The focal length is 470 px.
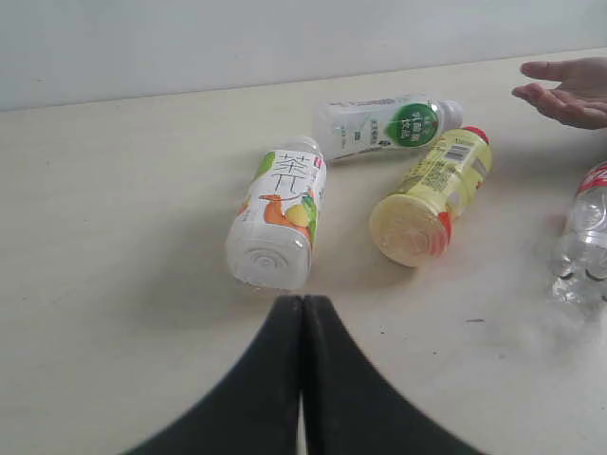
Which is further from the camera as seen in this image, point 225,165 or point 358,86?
point 358,86

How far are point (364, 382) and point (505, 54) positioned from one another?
89.5 centimetres

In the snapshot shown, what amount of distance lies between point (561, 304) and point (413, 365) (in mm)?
142

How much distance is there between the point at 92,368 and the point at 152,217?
0.16 meters

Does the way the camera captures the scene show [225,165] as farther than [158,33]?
No

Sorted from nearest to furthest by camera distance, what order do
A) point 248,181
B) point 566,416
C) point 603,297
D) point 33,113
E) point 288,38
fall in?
point 566,416 < point 603,297 < point 248,181 < point 33,113 < point 288,38

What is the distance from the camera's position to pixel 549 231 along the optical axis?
445 mm

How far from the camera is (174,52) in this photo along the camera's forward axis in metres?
0.62

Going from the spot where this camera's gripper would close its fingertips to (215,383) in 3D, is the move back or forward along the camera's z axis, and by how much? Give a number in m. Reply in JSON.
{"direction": "forward", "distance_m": 0.180}

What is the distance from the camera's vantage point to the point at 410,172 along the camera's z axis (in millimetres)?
421

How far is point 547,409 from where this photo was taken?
297mm

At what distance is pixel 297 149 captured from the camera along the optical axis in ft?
1.45

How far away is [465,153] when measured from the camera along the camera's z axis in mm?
437

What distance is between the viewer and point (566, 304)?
37.0 centimetres

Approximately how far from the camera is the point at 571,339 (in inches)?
13.49

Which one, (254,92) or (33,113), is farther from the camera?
(254,92)

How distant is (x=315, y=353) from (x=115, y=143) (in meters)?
0.51

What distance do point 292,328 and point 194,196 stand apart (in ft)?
1.25

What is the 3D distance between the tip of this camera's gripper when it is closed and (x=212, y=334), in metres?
0.23

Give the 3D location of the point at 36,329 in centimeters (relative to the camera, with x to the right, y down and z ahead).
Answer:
(-18.3, 8.5, 32.5)

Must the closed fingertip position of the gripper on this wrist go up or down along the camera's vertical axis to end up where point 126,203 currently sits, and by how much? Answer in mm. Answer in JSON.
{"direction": "up", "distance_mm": 35}

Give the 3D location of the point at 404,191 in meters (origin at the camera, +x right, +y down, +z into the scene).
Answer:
(0.084, -0.012, 0.380)

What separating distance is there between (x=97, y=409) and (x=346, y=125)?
34.0cm

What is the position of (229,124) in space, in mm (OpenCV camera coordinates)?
(-91, -104, 591)

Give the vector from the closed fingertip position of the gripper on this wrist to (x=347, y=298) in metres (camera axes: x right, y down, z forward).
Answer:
(0.034, 0.040, 0.244)

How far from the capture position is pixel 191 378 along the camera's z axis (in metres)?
0.30

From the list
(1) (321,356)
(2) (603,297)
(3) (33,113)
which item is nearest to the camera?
(1) (321,356)
